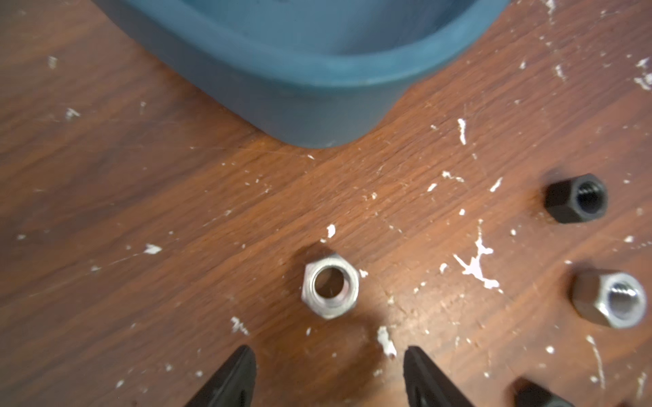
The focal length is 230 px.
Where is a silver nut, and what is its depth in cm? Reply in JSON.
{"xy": [329, 308], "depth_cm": 9.7}
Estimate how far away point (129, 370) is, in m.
0.097
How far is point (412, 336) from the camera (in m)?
0.108
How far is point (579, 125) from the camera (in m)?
0.123
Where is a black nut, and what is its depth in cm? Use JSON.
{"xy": [576, 197], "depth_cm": 11.2}
